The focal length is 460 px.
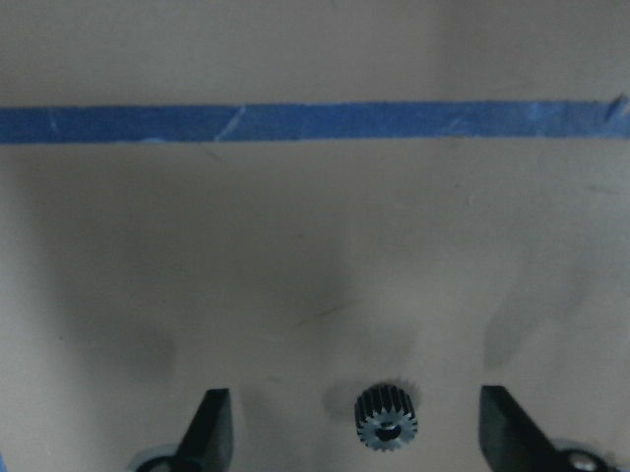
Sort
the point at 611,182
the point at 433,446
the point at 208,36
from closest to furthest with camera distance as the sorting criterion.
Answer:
the point at 208,36 < the point at 611,182 < the point at 433,446

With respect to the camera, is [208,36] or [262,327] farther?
[262,327]

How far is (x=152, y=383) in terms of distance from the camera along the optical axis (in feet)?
0.53

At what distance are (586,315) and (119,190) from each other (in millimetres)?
157

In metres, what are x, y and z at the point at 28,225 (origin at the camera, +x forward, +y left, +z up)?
(0.136, 0.086, 0.004)

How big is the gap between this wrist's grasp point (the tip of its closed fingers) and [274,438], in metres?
0.04

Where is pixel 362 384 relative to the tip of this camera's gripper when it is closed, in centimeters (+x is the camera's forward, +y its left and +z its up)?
(0.6, -0.4, 0.4)

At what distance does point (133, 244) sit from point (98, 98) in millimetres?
43

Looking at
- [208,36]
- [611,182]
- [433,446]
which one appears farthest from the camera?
[433,446]

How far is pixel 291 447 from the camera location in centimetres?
17.9

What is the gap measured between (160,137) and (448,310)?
10.6 centimetres

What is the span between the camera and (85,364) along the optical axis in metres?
0.16

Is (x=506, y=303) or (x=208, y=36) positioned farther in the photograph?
(x=506, y=303)

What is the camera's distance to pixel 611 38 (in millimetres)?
120

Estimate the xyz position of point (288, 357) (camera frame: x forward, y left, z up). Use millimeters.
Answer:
(160, 10, -42)

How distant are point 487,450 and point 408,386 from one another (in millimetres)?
35

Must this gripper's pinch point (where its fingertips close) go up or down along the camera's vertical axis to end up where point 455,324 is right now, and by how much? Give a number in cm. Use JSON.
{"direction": "up", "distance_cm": 2.8}

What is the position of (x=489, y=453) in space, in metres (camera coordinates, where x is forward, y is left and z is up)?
(0.139, -0.052, -0.066)

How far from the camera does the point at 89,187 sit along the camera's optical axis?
0.432 feet

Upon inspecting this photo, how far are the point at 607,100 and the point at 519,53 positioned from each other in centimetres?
3.0

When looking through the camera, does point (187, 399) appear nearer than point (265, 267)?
No

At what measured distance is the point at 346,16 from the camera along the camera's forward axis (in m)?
0.12

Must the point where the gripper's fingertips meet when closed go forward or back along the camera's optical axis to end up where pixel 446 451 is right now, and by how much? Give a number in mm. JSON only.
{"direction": "forward", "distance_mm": 23}

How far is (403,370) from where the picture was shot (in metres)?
0.16

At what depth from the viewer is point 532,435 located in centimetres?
11.6

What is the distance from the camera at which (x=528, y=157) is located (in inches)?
5.22

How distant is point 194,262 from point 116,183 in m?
0.03
